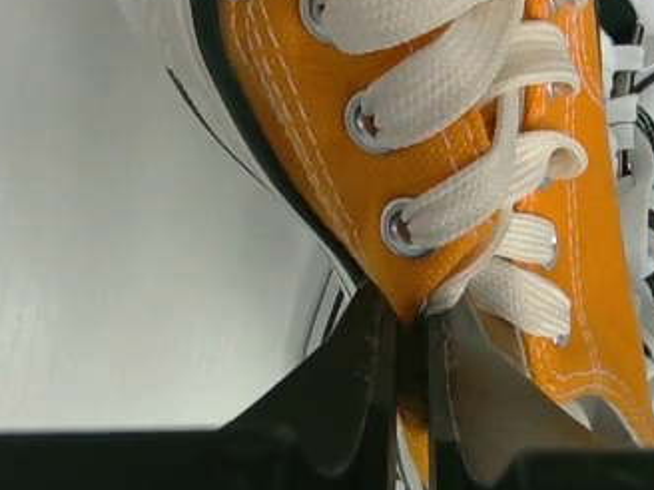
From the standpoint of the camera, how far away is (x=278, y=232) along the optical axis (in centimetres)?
27.3

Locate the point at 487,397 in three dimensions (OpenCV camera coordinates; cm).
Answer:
(1.8, 1.7, 8.6)

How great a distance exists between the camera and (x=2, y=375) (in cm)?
22.8

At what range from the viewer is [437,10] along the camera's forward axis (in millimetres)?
102

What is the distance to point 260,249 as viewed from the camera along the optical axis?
27.1cm

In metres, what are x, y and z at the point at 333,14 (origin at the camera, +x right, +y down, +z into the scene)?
(0.001, -0.031, 0.102)

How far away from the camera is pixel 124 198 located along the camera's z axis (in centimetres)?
23.2

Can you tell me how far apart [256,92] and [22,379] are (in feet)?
0.506

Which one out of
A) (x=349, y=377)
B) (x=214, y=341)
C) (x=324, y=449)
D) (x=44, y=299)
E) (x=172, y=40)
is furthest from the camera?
(x=214, y=341)

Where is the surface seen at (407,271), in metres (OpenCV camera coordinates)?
(0.012, 0.004, 0.117)

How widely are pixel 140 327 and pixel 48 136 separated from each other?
0.226 ft

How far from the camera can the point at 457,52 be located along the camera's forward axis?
10.6 centimetres

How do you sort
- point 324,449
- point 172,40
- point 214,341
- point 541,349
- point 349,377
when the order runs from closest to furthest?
point 324,449 → point 349,377 → point 172,40 → point 541,349 → point 214,341

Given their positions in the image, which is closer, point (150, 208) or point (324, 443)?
point (324, 443)

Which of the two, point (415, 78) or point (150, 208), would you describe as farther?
point (150, 208)

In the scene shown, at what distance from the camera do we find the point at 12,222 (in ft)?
0.702

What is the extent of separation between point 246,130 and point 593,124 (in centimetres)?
6.7

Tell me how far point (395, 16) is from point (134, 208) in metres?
0.150

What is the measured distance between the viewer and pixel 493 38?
10.8 cm

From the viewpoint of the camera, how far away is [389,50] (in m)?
0.106

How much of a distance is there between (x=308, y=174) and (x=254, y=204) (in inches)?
5.84

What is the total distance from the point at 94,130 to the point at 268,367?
0.375 ft
